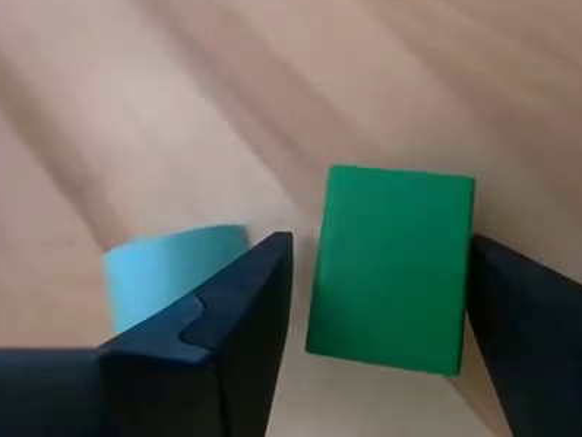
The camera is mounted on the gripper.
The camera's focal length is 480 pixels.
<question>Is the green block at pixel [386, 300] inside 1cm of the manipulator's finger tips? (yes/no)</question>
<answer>no</answer>
